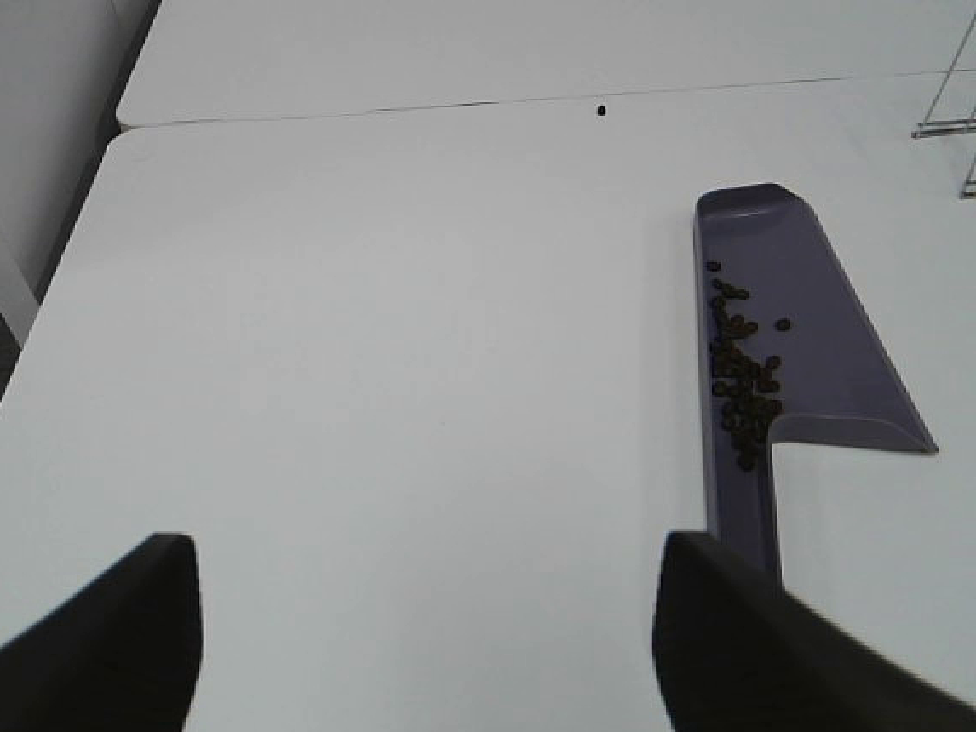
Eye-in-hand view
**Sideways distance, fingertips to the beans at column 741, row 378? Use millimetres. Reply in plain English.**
I need to move sideways to line up with the beans at column 741, row 378, and the move is 182 mm to the right.

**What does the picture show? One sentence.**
A dark purplish-grey scoop-shaped tray holding small dark brown bean-like pieces lies on a white table, with two dark gripper fingers at the bottom edge and part of a metal wire rack at the upper right.

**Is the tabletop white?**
Yes, it's white.

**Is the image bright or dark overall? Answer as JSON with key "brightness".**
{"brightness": "bright"}

